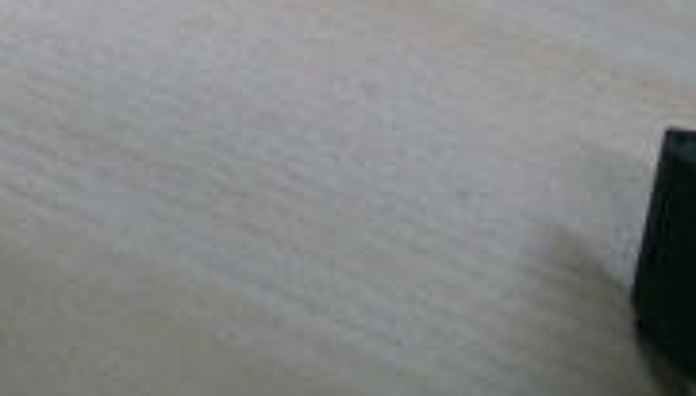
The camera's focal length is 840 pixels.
What depth would a depth sensor at the camera report for the surface at (686, 321)? A rough figure will do.
4 inches
Estimate depth: the surface at (82, 71). A rough figure will do.
4 inches
How far is the surface at (532, 167) from where the picture was taken? A rough figure will do.
4 inches
Estimate depth: the surface at (386, 374). A rough figure will do.
4 inches
